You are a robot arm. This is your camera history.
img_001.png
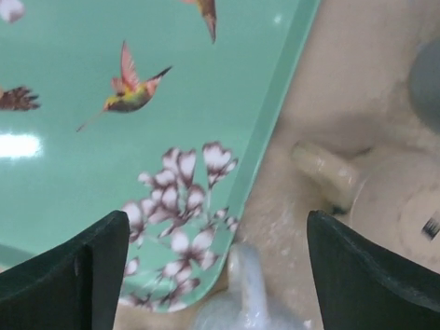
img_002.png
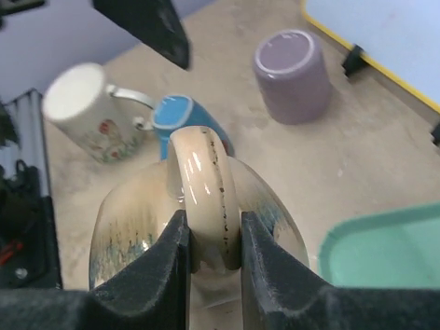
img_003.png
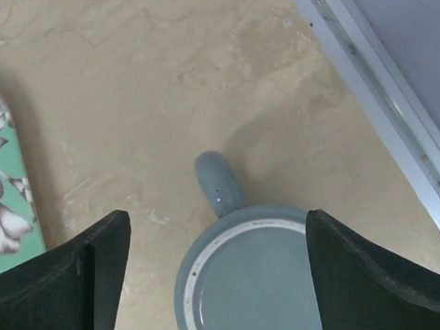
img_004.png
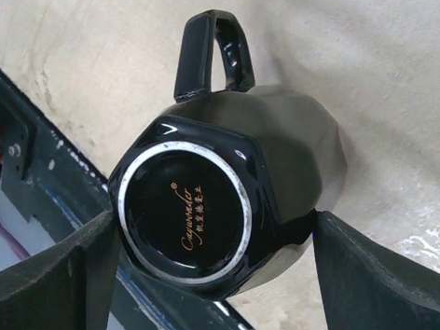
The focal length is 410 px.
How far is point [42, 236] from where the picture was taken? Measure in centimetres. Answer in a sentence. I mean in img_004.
The depth at point [42, 236] is 43.8 centimeters.
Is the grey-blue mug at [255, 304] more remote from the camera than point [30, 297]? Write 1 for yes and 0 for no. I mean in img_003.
1
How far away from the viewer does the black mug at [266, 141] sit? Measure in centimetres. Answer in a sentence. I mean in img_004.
In camera coordinates, the black mug at [266, 141] has a depth of 12.5 centimeters.
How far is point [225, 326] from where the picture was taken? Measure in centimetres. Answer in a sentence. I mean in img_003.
Relative to the camera, point [225, 326] sits at a depth of 21.0 centimeters.
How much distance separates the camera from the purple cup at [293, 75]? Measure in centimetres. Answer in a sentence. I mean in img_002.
The purple cup at [293, 75] has a depth from the camera of 45.9 centimeters.
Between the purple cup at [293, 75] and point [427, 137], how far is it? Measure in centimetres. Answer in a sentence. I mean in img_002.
Between point [427, 137] and the purple cup at [293, 75], the distance is 16.7 centimeters.
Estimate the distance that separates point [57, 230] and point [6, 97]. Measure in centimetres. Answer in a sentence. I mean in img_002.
The straight-line distance between point [57, 230] and point [6, 97] is 34.0 centimeters.
